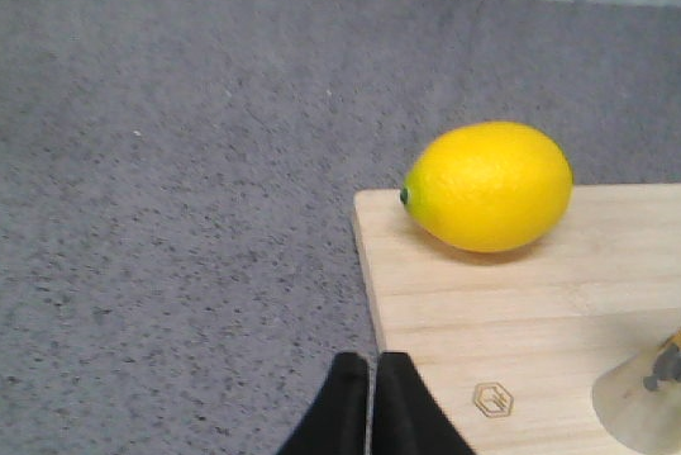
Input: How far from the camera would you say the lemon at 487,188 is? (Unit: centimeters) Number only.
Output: 29.0
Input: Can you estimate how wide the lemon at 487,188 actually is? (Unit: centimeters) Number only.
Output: 7.2
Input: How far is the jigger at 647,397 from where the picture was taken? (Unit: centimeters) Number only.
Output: 25.1
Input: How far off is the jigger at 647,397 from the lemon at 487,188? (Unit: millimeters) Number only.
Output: 109
